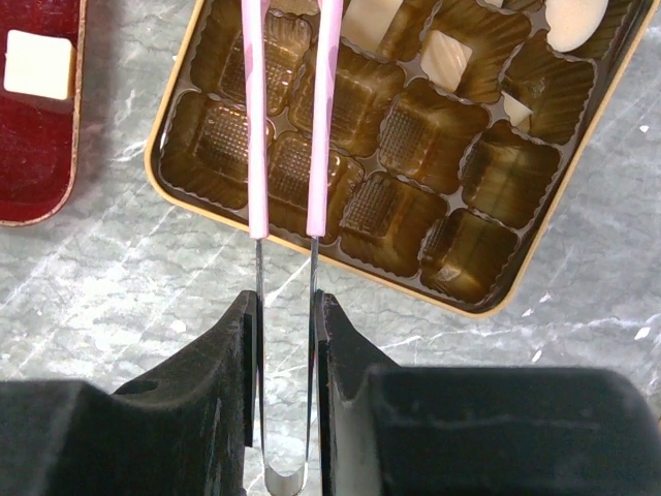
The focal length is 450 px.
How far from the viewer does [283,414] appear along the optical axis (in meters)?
0.277

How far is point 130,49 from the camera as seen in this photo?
0.725 ft

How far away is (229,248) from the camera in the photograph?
250 millimetres

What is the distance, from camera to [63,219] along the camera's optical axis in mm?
232

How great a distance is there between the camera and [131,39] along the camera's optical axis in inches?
8.67

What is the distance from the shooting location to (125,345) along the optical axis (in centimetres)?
25.2

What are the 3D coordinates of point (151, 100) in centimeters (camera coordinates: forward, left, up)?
(22.8, 9.4, 7.7)

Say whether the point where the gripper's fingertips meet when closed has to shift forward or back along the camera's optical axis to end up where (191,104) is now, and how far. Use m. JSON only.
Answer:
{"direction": "forward", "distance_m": 0.040}

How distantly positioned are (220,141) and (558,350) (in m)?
0.250

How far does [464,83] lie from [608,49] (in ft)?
0.215

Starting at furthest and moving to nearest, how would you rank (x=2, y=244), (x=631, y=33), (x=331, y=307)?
(x=2, y=244), (x=631, y=33), (x=331, y=307)

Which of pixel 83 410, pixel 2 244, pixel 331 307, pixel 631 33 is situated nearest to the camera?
pixel 83 410

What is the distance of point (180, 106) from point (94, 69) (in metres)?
0.077

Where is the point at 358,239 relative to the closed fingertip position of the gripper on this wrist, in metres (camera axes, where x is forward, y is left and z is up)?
(0.097, -0.028, 0.023)

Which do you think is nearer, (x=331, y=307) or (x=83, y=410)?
(x=83, y=410)

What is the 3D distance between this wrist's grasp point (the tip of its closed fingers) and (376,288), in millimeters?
127

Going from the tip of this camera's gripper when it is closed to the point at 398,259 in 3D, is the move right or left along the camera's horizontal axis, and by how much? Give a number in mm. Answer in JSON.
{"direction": "right", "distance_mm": 48}

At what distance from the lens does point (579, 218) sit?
0.282 meters

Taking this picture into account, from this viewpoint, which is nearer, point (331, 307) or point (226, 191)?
point (331, 307)

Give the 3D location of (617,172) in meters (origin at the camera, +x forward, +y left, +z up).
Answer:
(0.280, -0.174, 0.046)

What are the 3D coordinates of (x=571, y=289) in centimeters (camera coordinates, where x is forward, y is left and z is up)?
(29.2, -15.3, -2.7)

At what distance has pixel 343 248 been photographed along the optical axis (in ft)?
0.696

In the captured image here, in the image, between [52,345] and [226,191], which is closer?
[226,191]

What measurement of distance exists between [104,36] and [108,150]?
0.056 meters

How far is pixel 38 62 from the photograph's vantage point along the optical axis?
198 millimetres

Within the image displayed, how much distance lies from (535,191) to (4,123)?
0.266 meters

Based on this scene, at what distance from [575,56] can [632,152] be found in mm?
97
